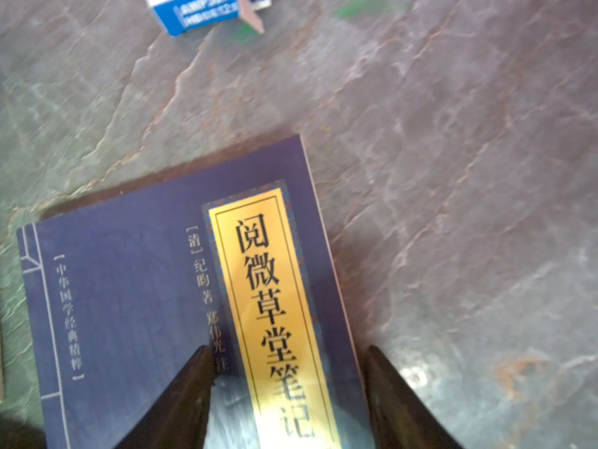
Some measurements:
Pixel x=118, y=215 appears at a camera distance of 10 cm.
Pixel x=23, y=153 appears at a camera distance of 12 cm.
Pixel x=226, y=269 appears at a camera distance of 9 cm.
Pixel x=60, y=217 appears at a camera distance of 10 cm.
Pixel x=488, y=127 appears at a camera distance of 10 cm.
